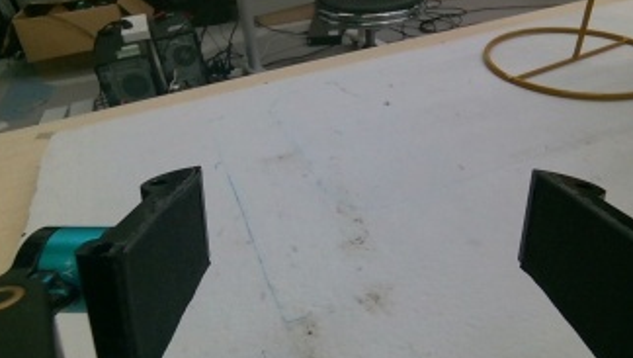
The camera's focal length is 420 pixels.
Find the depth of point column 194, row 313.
202 mm.
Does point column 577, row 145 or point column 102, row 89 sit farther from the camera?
Point column 102, row 89.
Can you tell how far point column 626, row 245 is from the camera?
69 mm.
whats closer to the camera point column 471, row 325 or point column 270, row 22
Point column 471, row 325.
